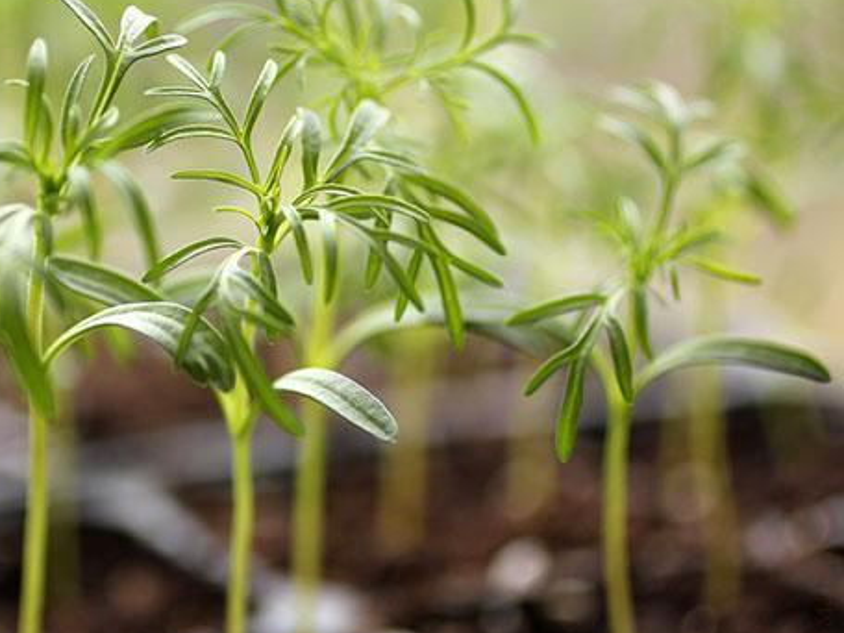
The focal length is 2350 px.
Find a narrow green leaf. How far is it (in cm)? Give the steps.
Location: (161, 334)
Edges: (74, 324), (226, 354)
Apparent span = √((226 - 74)² + (354 - 324)²) = 155 px
True span ≈ 1.5 cm
Depth = focal length × true span / apparent span = 2350 × 1.5 / 155 = 22.7 cm
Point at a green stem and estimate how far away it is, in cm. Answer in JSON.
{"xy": [36, 493], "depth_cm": 25.5}
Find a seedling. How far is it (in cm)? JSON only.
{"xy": [306, 219], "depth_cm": 23.1}
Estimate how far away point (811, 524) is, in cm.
34.5
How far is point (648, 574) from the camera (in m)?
0.337
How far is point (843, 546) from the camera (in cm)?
33.0
